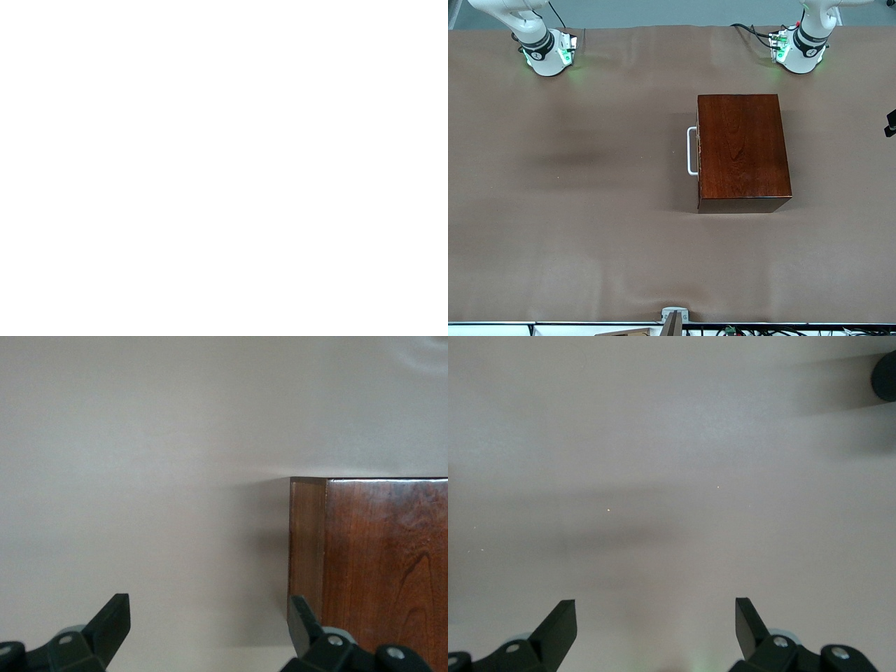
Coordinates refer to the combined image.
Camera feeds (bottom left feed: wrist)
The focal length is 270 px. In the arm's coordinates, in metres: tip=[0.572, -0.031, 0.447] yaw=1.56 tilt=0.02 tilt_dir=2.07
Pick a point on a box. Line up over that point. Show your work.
Box: at (378, 560)
Spot straight below the gripper: (219, 518)
Offset right in the image ≈ 0.247 m
Offset up in the image ≈ -0.045 m
Image right, in the arm's axes = (cos(yaw), sin(yaw)) = (cos(1.56), sin(1.56)) = (0.011, 1.000)
Image up, in the arm's axes = (-sin(yaw), cos(yaw)) = (-1.000, 0.011)
Move = offset right × image right + offset up × image up = 0.247 × (0.011, 1.000) + (-0.045) × (-1.000, 0.011) = (0.048, 0.247) m
Target = tip + move = (0.572, -0.031) + (0.048, 0.247) = (0.620, 0.216) m
Distance to move = √(0.048² + 0.247²) = 0.252 m
Already lined up (within 0.02 m)? 0.252 ≥ 0.02, so no
